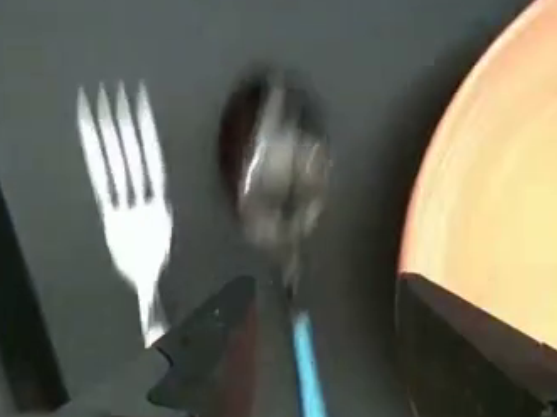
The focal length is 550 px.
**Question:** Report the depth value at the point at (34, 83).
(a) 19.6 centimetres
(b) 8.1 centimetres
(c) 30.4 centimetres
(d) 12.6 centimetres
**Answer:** (a)

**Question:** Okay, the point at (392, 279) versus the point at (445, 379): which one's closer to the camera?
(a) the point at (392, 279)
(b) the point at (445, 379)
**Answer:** (b)

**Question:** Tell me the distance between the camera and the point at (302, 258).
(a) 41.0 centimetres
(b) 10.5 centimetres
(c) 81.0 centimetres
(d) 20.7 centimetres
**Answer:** (d)

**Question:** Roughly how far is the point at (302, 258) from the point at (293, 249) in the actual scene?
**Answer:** 0.5 centimetres.

